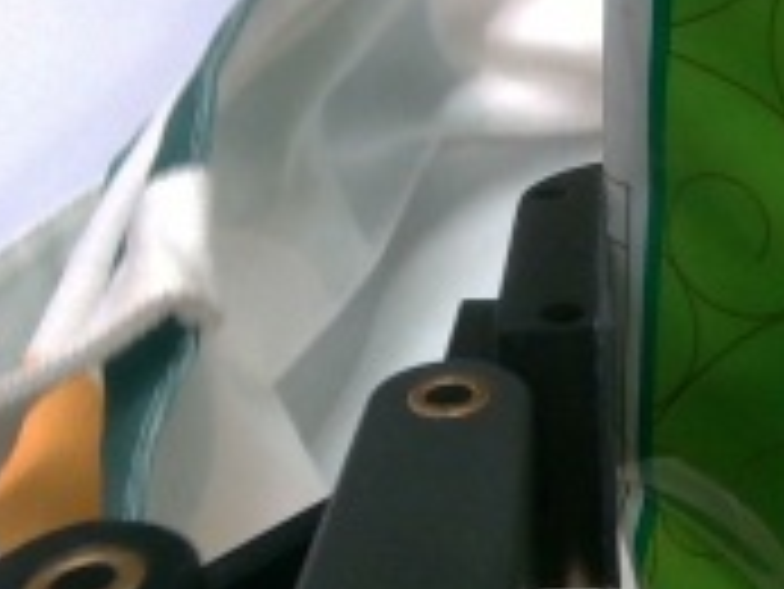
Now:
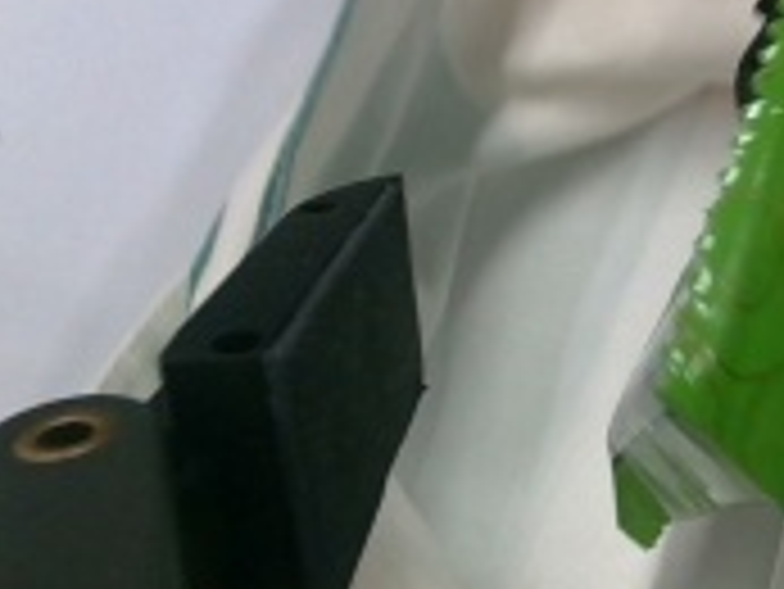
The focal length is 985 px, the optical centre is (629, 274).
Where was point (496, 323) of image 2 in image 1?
[428, 295]
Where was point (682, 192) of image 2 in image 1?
hidden
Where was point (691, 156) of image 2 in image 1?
hidden
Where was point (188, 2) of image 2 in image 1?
out of view
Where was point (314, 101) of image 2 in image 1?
out of view
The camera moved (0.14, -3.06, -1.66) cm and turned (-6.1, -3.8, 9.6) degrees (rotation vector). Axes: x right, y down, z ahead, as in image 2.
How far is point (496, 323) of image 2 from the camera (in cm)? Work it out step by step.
In image 1: (428, 295)
Lens distortion: small
With the camera's turn undone = (428, 295) rotated by (6.1, 3.8, -9.6) degrees = (492, 218)
Parallax in y = 218 - 323 = -105 px
Pixels from centre = 218 - 274 = -56 px
Depth = (focal length * move down - pixels from centre * move ahead) / parallax = (985 * (-3.06) - (-56) * (-1.66)) / (-105) = (-3014.1 - 92.96) / (-105) = -3107.06 / (-105) = 29.6 cm
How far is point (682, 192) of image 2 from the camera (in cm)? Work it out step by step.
In image 1: hidden, so can't triangulate
Depth: about 32.3 cm
